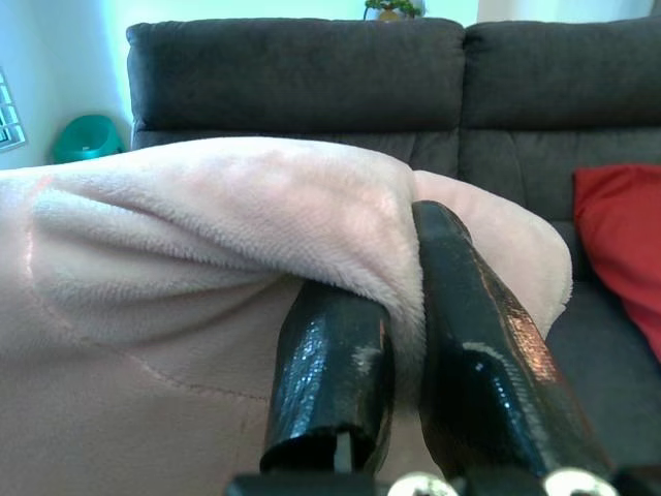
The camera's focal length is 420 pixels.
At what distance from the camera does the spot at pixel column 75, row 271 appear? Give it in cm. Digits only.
7.8
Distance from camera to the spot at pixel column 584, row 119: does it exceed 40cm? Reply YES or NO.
YES
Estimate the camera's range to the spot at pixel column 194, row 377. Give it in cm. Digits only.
8.4
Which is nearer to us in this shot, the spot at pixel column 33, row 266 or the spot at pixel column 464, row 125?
spot at pixel column 33, row 266
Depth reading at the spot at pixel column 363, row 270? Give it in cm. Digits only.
6.1
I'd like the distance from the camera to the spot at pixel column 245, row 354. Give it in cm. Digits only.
8.1
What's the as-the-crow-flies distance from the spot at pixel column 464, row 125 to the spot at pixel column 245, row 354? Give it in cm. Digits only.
91.4
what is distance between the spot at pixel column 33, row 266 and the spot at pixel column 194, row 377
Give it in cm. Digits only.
3.8
